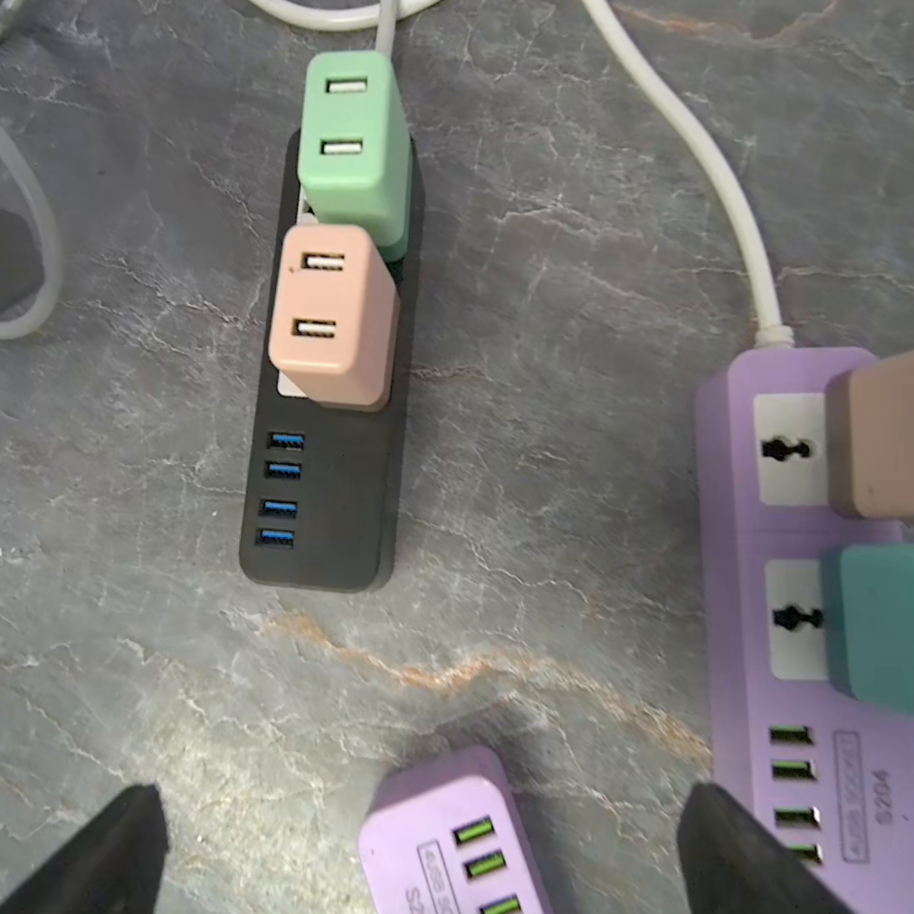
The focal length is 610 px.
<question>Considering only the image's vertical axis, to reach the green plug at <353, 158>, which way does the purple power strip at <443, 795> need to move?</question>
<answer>up</answer>
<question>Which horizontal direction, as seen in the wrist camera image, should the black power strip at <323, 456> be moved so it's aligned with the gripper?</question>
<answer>right</answer>
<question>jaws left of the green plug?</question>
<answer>no</answer>
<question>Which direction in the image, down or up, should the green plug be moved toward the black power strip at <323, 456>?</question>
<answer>down</answer>
